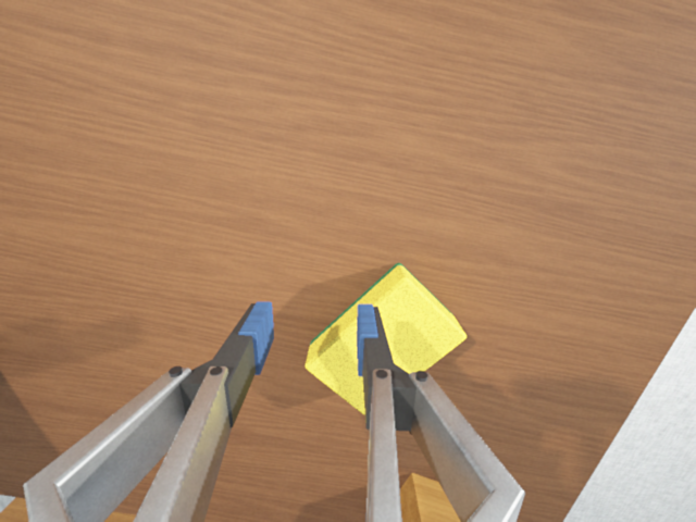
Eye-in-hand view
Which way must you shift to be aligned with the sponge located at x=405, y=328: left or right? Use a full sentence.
With respect to the fingers, the sponge located at x=405, y=328 is located on the right.
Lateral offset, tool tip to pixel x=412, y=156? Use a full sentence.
To line the gripper up with pixel x=412, y=156, it needs to move 6.6 centimeters to the right.
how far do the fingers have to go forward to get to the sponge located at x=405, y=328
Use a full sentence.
In the gripper's forward direction, the gap from the tips to the sponge located at x=405, y=328 measures 4.5 centimeters.
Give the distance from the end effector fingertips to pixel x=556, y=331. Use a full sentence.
Pixel x=556, y=331 sits 22.2 centimeters from the gripper's fingertips.
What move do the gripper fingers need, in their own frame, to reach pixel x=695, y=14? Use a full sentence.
The three-part move needed to put the fingertips on pixel x=695, y=14 is 23.8 centimeters to the right, 17.1 centimeters up and 8.5 centimeters forward.
